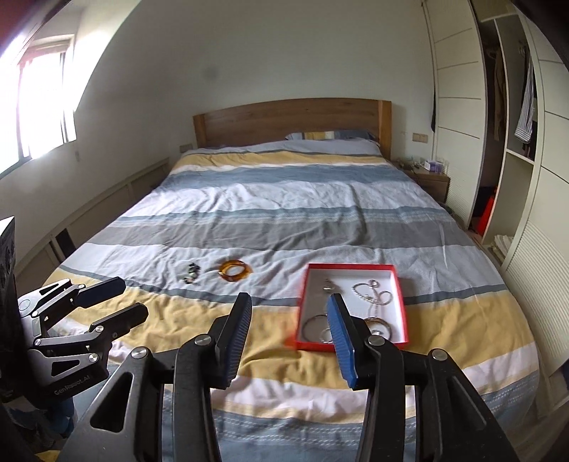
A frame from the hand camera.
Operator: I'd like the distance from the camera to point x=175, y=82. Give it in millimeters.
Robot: 1587 millimeters
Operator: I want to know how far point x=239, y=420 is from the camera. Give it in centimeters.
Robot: 25.4 centimeters
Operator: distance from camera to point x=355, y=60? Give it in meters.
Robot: 1.382 meters
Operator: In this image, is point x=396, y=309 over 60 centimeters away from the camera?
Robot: no
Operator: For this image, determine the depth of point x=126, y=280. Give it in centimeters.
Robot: 53.2 centimeters
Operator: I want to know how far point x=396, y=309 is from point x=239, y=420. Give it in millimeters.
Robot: 370 millimeters
